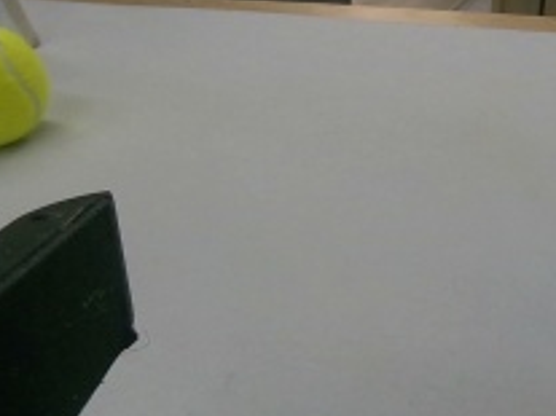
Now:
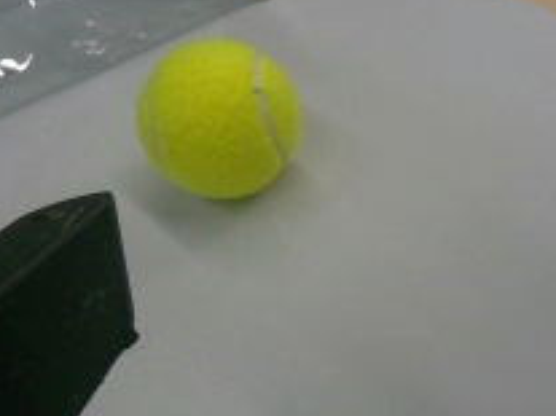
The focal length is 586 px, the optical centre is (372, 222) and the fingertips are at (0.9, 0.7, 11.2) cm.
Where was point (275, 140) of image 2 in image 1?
[20, 81]
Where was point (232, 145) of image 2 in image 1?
out of view
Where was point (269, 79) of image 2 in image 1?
[7, 37]
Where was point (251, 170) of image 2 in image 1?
[0, 104]
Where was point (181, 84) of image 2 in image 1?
out of view
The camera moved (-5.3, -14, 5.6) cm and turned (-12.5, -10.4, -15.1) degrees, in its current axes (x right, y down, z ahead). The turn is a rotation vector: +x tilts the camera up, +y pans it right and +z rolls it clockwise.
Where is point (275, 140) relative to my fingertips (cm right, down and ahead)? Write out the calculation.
Match in image 1: (20, 81)
Lens distortion: small
Corrected for the turn = (20, 81) rotated by (12.5, 10.4, 15.1) degrees = (190, -122)
Shift in y = -122 - 140 = -262 px
Pixels from centre = -122 - 222 = -344 px
Depth = (focal length × move down - pixels from centre × move ahead) / shift = (586 × (-14) - (-344) × 5.6) / (-262) = (-8204 - (-1926.4)) / (-262) = -6277.6 / (-262) = 24.0 cm
Right of the camera = (x - centre x) × depth / focal length = (275 - 372) × 24.0 / 586 = -4.0 cm
Down from the camera = (y - centre y) × depth / focal length = (140 - 222) × 24.0 / 586 = -3.4 cm
From the fingertips = (right, down, depth) - fingertips = (-4.0, -3.4, 24.0) - (0.9, 0.7, 11.2) = (-4.9, -4.1, 12.8) cm
Would closing now pinch that exact spot? no
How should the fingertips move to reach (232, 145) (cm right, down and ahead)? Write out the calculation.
Match in image 1: out of view, so can't triangulate
Depth by eye ≈ 22.4 cm
Right of the camera = (x - centre x) × depth / focal length = (232 - 372) × 22.4 / 586 = -5.4 cm
Down from the camera = (y - centre y) × depth / focal length = (145 - 222) × 22.4 / 586 = -2.9 cm
From the fingertips = (right, down, depth) - fingertips = (-5.4, -2.9, 22.4) - (0.9, 0.7, 11.2) = (-6.3, -3.6, 11.2) cm
Would closing now pinch that exact spot? no
